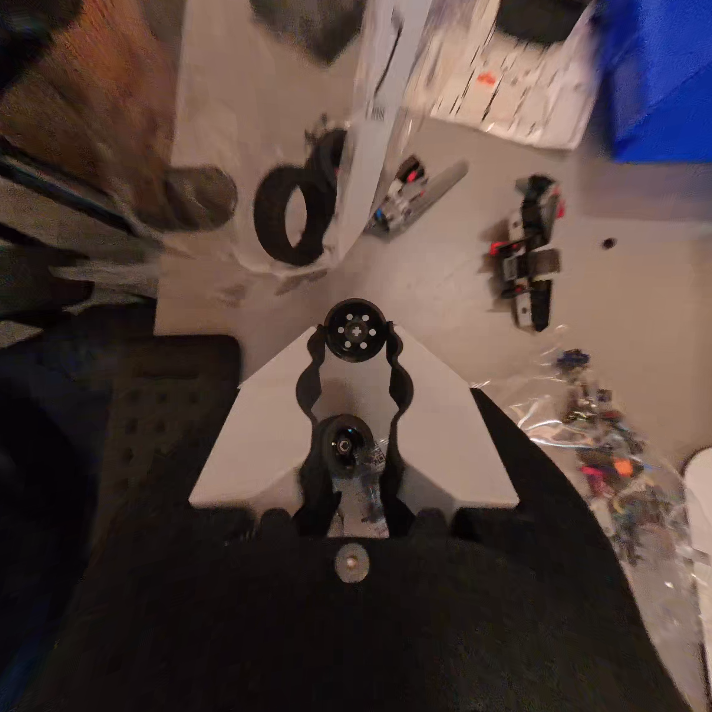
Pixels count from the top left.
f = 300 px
Query: Find the real distance, not the image one, between the spot at pixel 295,12 and the spot at pixel 243,69. Give it in cm. Reply in plain English.
Result: Roughly 6.6 cm.
Query: Find the real distance, not the image one, between the spot at pixel 616,154 and the spot at pixel 630,468. Give it in cm. Reply in plain English.
Result: Roughly 24.5 cm.
Query: Find the real distance, not the image one, between the spot at pixel 357,336 and the spot at pixel 91,437. Give it in cm. Reply in plain English.
Result: Roughly 35.4 cm.
Query: Which one's nearer, the spot at pixel 630,468 or the spot at pixel 295,12? Reply in plain English.
Result: Going with the spot at pixel 630,468.
